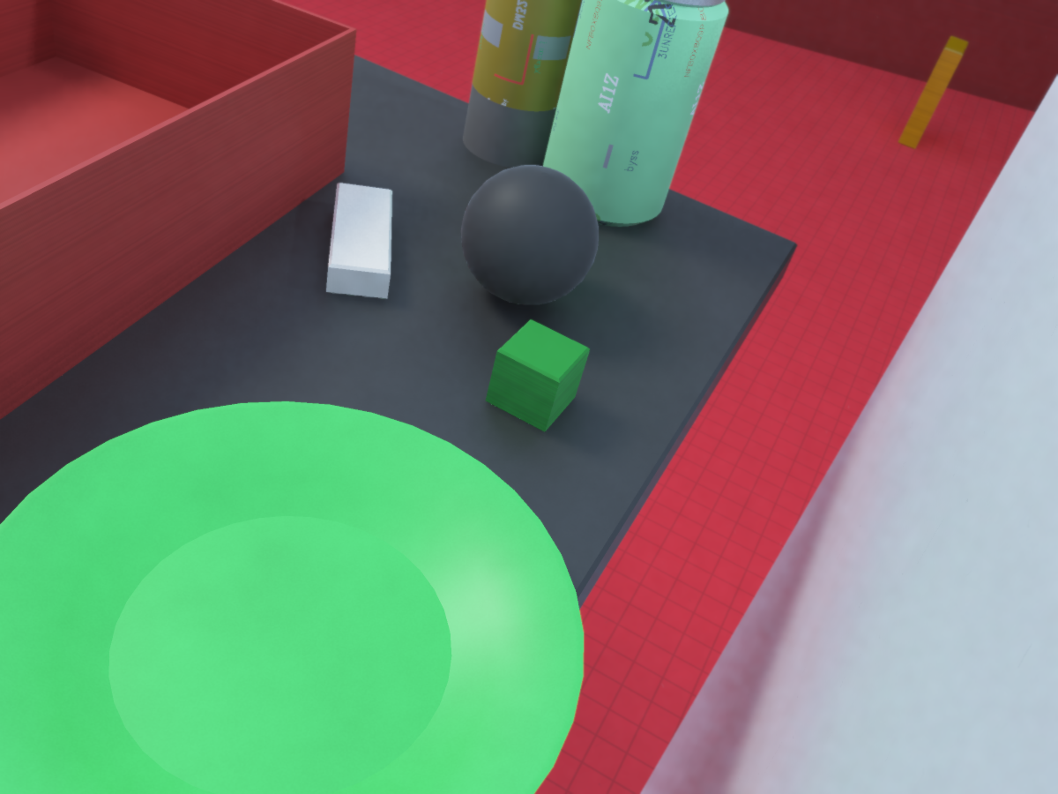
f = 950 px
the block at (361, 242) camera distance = 0.49 meters
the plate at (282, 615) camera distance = 0.33 meters
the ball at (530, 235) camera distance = 0.46 meters
